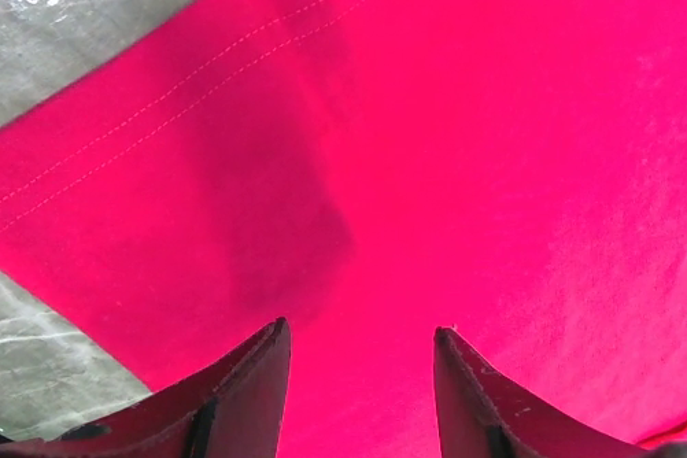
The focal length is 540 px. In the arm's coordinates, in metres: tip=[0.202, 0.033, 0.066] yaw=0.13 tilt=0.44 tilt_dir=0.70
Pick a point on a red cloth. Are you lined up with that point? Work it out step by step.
Red cloth: at (535, 146)
Going straight down, the gripper lands at: (307, 227)
Error right in the picture ≈ 0.089 m
Error up in the picture ≈ 0.020 m
Picture right, in the arm's axes = (cos(yaw), sin(yaw)) = (cos(0.13), sin(0.13)) = (0.992, 0.130)
Picture up, in the arm's axes = (-sin(yaw), cos(yaw)) = (-0.130, 0.992)
Move = error right × picture right + error up × picture up = 0.089 × (0.992, 0.130) + 0.020 × (-0.130, 0.992) = (0.086, 0.031) m
New position = tip + move = (0.202, 0.033) + (0.086, 0.031) = (0.288, 0.064) m
Distance to move = √(0.086² + 0.031²) = 0.091 m
Lined up (within 0.02 m)? 0.091 ≥ 0.02, so no
